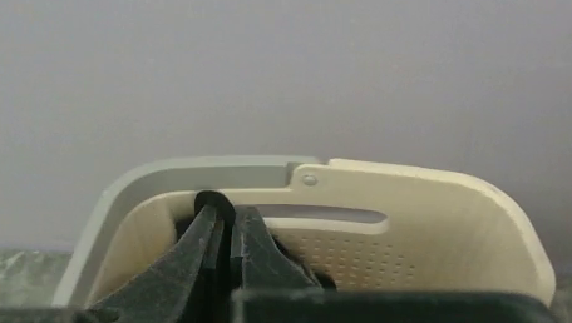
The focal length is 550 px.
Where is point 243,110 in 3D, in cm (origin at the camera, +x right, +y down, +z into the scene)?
(-3.3, -3.8, 41.0)

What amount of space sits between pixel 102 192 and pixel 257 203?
174 mm

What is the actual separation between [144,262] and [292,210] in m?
0.109

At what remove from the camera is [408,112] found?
16.06 inches

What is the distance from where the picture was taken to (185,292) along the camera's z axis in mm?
84

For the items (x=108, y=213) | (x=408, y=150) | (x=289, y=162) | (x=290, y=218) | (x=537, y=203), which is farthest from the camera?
(x=537, y=203)

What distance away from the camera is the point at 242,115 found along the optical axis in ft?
1.353

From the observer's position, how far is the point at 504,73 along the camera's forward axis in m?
0.384

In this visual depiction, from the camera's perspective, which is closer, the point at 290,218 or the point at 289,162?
the point at 289,162

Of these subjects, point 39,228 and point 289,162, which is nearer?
point 289,162

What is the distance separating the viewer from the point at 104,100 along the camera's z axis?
0.404m

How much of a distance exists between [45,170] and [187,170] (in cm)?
17.7

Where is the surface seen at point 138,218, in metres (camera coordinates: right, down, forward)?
(-0.097, 0.037, 0.350)

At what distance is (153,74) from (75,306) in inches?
6.83

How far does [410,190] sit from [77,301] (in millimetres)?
216

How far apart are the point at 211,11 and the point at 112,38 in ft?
0.241

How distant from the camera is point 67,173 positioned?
1.507 feet

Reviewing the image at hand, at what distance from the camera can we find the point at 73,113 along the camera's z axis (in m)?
0.414

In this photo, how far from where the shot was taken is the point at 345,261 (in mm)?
420

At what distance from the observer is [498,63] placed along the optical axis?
0.378 meters

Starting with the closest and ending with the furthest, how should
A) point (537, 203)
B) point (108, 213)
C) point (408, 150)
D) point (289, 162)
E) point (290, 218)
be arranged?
point (108, 213), point (289, 162), point (290, 218), point (408, 150), point (537, 203)

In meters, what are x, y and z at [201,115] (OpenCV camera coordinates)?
(-0.065, -0.035, 0.413)

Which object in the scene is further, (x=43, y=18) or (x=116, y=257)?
(x=43, y=18)
